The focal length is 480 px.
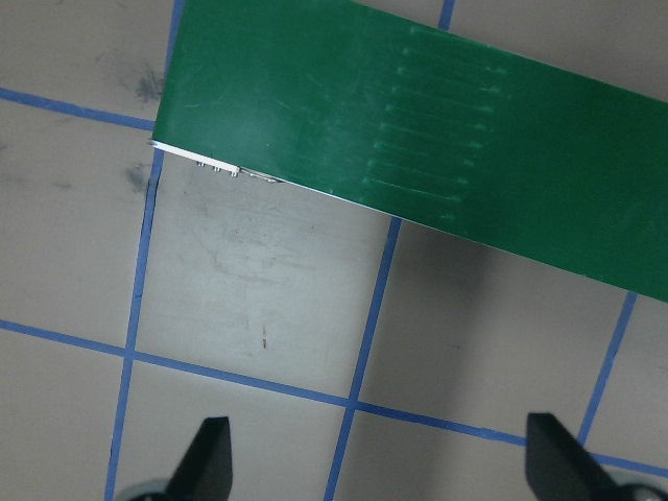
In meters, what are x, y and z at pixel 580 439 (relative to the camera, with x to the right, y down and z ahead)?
(0.251, 0.198, 0.500)

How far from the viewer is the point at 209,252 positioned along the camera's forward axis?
48.6cm

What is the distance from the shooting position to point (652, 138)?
386 millimetres

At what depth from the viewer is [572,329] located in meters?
0.480

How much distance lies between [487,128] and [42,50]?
421 mm

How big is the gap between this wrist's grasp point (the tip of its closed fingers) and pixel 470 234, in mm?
270

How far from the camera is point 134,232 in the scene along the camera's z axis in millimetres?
486

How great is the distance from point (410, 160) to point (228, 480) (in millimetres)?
304

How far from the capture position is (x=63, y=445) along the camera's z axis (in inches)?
20.95

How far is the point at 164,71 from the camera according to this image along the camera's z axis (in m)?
0.458

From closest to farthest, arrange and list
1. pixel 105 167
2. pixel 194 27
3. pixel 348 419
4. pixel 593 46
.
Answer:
pixel 194 27
pixel 593 46
pixel 105 167
pixel 348 419

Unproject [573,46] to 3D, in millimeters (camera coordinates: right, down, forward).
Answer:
(212, -184, 435)

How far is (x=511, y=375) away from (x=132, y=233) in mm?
411

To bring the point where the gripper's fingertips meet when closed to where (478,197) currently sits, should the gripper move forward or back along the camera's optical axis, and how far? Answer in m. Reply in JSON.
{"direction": "forward", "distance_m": 0.237}

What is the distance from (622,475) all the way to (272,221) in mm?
450

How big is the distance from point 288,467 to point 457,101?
0.407 m

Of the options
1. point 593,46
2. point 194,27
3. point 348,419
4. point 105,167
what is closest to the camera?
point 194,27

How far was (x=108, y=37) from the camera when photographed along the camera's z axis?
45.5cm

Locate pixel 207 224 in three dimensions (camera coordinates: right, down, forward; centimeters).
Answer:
(-13.1, -2.5, 48.1)

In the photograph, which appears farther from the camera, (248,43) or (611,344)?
(611,344)

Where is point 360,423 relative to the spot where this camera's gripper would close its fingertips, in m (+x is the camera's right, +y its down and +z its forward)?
(0.011, 0.125, 0.348)

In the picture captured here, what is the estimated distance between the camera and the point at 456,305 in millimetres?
481

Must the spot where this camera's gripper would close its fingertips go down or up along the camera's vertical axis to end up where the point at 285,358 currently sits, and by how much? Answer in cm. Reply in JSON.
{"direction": "down", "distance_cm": 5.4}

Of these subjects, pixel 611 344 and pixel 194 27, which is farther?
pixel 611 344

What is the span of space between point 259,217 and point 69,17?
0.259 metres

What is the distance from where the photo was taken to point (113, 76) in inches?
18.15

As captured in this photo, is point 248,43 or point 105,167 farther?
point 105,167
